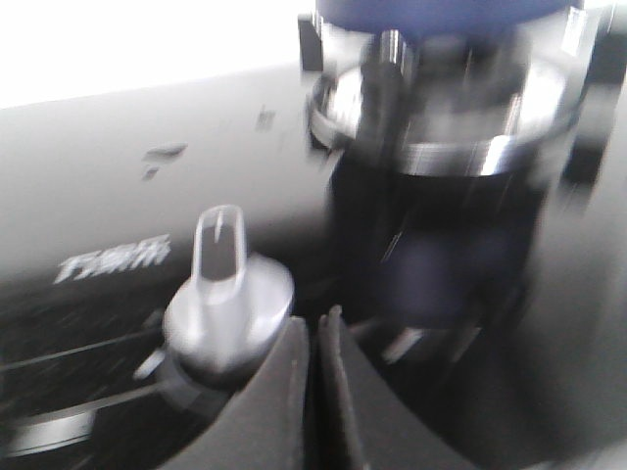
Q: Quick one: depth of point x=123, y=48 (centimetres)? A rough figure will do.
A: 54 cm
Q: How far are point x=123, y=48 and point x=152, y=78 from each other (centimetres)? A rough figure will do.
A: 7 cm
Q: How much farther away does point x=24, y=65 sit than point x=10, y=367 (centimetres)? A rough figure will do.
A: 34 cm
Q: What distance is point x=477, y=441 from the camera at (centimetres)? A rough figure will do.
A: 15 cm
Q: Looking at this photo, would you say point x=559, y=136 is nearer to the camera than point x=152, y=78?
A: Yes
Q: What distance is point x=541, y=426 from the camera at (centimetres)? A rough figure will do.
A: 15 cm
